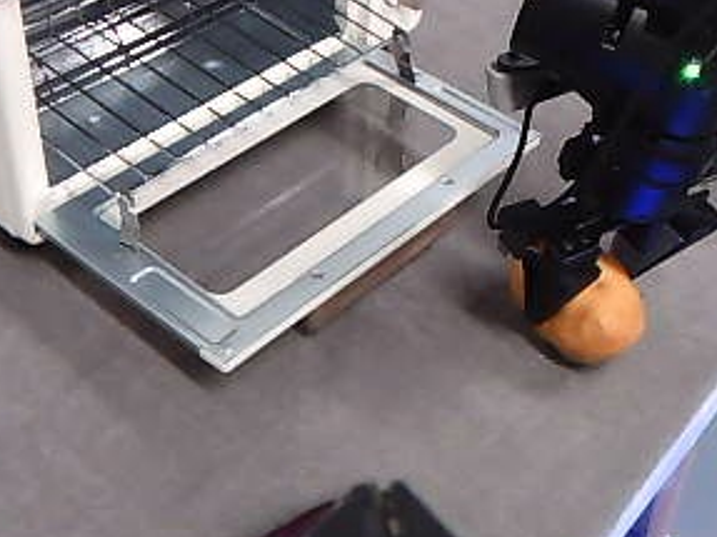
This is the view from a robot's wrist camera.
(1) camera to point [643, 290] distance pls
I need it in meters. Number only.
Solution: 0.718
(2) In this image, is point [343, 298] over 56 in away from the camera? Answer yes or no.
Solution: No.
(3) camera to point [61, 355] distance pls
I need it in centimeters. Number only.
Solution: 63.9
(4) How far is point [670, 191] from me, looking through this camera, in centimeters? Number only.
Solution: 58.3
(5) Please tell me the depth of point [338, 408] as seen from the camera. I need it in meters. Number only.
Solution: 0.631
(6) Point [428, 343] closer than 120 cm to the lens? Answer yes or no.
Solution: Yes.
